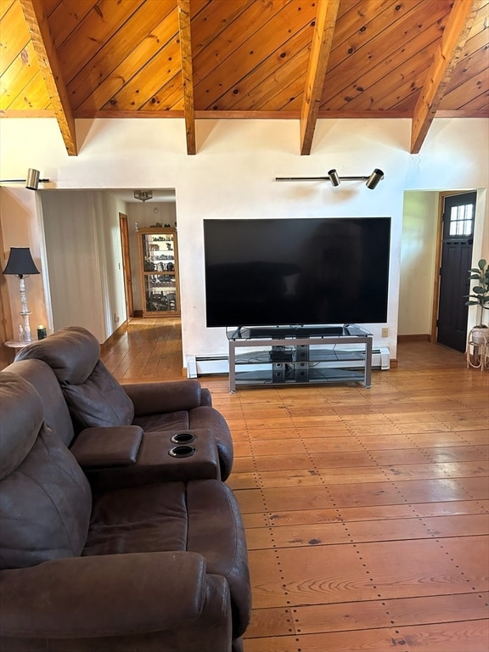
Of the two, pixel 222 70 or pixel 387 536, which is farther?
pixel 222 70

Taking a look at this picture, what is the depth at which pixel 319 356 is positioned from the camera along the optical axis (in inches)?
191

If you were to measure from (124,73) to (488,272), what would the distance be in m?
4.34

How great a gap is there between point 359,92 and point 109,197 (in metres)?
4.45

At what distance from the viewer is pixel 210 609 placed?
1215mm

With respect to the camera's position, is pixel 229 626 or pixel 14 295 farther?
pixel 14 295

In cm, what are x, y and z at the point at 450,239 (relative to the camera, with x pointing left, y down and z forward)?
(-276, -115, 602)

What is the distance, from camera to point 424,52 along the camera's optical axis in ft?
13.8

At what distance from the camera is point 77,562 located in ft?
4.22

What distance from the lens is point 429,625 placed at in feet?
5.84

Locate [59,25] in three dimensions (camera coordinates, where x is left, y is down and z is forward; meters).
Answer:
(1.54, -2.50, 3.73)

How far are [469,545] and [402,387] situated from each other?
2.51 meters

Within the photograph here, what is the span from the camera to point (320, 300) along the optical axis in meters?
4.73

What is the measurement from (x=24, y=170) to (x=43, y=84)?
0.85 meters

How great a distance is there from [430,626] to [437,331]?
5242mm

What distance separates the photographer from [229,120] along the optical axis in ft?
15.5

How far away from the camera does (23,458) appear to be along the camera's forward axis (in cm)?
149

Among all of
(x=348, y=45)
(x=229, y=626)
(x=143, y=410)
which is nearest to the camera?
(x=229, y=626)

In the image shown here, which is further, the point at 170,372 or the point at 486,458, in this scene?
the point at 170,372

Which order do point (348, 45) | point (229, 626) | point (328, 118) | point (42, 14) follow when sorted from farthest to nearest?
point (328, 118)
point (348, 45)
point (42, 14)
point (229, 626)

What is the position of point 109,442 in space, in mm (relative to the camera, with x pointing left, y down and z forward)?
(612, 531, 2043)

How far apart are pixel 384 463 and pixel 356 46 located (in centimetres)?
364

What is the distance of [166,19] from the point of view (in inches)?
149
